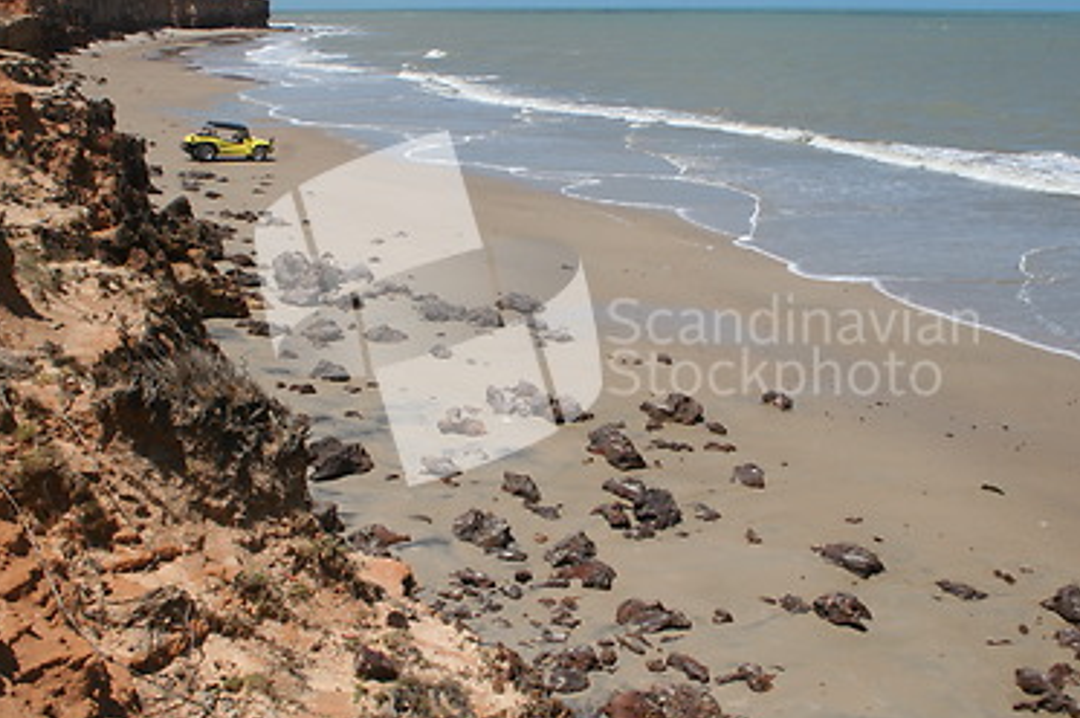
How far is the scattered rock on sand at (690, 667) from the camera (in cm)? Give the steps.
Edges: (667, 654), (710, 681)
Physical span ≈ 35.4 cm
Apparent span = √((710 - 667)² + (681 - 654)²) = 51 px
Focal length ≈ 1100 px
Distance = focal length · physical span / apparent span = 1100 · 35.4 / 51 = 763.5 cm
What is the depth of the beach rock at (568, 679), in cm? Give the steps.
Edges: (541, 679), (590, 680)
Physical span ≈ 33.4 cm
Apparent span = √((590 - 541)² + (680 - 679)²) = 49 px
Distance = focal length · physical span / apparent span = 1100 · 33.4 / 49 = 749.8 cm
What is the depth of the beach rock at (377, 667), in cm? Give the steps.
Edges: (355, 664), (397, 664)
Physical span ≈ 21.2 cm
Apparent span = 397 - 355 = 42 px
Distance = focal length · physical span / apparent span = 1100 · 21.2 / 42 = 555.2 cm
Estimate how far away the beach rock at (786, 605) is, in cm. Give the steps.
Edges: (765, 596), (808, 613)
Physical span ≈ 37.7 cm
Apparent span = √((808 - 765)² + (613 - 596)²) = 46 px
Distance = focal length · physical span / apparent span = 1100 · 37.7 / 46 = 901.5 cm
